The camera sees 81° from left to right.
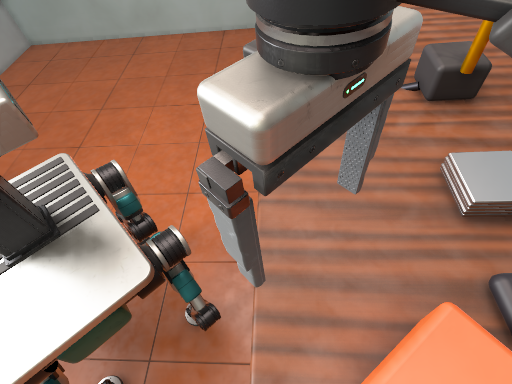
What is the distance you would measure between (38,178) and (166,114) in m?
1.223

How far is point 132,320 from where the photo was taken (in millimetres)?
1159

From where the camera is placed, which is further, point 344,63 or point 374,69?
point 374,69

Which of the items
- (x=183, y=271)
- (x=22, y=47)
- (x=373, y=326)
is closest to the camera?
(x=373, y=326)

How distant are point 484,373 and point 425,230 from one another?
0.211 metres

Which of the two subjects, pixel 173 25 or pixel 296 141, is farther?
pixel 173 25

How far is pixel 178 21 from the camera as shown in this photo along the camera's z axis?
2.621 meters

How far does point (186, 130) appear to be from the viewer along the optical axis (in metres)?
1.846

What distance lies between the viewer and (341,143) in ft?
1.862

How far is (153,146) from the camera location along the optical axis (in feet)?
5.844

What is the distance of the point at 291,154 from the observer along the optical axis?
0.479ft

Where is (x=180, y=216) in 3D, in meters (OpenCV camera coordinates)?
(-0.367, 0.119, 1.446)

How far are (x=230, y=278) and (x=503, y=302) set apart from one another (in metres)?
0.990

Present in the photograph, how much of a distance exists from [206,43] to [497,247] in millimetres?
2628

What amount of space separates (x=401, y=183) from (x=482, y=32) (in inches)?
11.25

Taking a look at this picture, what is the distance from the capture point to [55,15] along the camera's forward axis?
262.2 centimetres

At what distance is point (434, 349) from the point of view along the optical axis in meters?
0.277

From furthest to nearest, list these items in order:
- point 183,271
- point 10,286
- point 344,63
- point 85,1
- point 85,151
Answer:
point 85,1 > point 85,151 > point 183,271 > point 10,286 > point 344,63

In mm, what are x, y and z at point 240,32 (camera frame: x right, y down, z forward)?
(-136, -1400, 2610)

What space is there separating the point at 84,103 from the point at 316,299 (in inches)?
91.28

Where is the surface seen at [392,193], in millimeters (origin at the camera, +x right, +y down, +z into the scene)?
(223, 2, 486)

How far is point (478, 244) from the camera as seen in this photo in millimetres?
419

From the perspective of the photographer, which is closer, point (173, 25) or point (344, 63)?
point (344, 63)
